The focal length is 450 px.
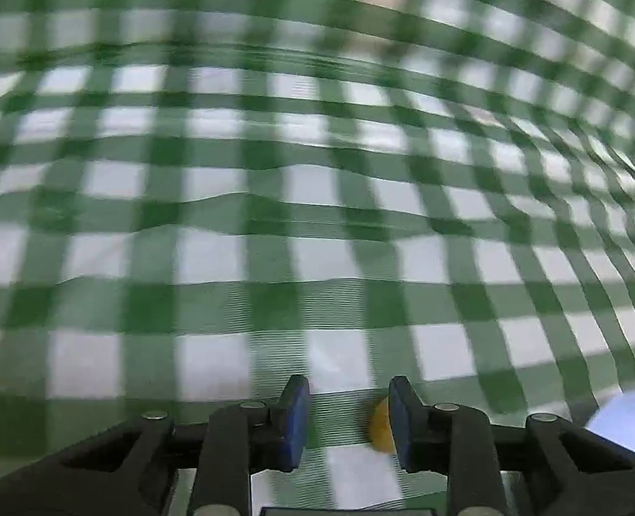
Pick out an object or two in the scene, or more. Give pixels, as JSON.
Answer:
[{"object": "yellow fruit", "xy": [379, 427]}]

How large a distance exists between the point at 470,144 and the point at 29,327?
1.132ft

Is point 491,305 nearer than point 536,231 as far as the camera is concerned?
Yes

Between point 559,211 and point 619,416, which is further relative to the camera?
point 559,211

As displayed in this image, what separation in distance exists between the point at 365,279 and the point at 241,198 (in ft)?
0.28

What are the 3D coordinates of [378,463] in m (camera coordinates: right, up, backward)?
(0.027, -0.096, -0.194)

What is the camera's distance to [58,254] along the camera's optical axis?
202mm

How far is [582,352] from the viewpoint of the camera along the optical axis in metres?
0.26

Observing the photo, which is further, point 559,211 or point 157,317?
point 559,211

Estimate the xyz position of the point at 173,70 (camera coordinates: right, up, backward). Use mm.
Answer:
(-117, 149, -324)

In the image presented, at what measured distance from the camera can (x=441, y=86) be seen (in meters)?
0.41

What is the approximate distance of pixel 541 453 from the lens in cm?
7.4

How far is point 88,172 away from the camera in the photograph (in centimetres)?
24.0

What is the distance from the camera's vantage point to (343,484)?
0.600 ft

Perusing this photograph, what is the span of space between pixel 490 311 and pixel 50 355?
0.24 m

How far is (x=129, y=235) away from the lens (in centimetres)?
22.2

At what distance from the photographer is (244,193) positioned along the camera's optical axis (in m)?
0.26

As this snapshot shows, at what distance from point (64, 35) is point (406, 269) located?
31.7 centimetres
